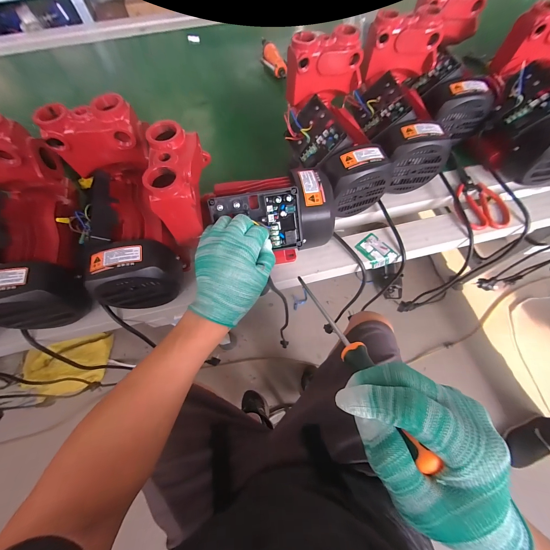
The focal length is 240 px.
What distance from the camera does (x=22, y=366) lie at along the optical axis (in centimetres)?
101.2

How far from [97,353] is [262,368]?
2.447 ft

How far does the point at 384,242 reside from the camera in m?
0.454

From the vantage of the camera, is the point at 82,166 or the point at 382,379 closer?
the point at 382,379

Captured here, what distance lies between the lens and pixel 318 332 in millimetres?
1119

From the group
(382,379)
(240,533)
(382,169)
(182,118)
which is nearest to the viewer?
(382,379)

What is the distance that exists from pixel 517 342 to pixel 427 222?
1045 mm

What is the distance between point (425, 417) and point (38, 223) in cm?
52.0

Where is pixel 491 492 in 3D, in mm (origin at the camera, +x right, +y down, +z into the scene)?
(125, 125, 138)

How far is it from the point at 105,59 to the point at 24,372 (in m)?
2.199

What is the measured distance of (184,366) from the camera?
275mm

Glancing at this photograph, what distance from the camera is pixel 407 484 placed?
14.9 cm

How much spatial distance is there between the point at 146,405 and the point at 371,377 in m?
0.230

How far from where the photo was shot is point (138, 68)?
758mm

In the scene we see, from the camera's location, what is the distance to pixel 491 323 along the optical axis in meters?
1.086

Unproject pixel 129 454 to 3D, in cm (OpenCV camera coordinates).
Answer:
(-14.9, 18.4, 24.5)

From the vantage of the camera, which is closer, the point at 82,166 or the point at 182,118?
the point at 82,166

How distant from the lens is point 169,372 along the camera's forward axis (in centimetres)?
26.7

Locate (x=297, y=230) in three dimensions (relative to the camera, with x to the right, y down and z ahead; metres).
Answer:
(0.033, -0.065, 0.352)

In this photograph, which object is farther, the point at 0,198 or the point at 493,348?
the point at 493,348

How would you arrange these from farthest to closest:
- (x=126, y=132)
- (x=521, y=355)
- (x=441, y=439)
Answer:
(x=521, y=355) > (x=126, y=132) > (x=441, y=439)

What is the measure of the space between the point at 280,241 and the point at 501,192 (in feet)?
1.551

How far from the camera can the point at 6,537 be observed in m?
0.204
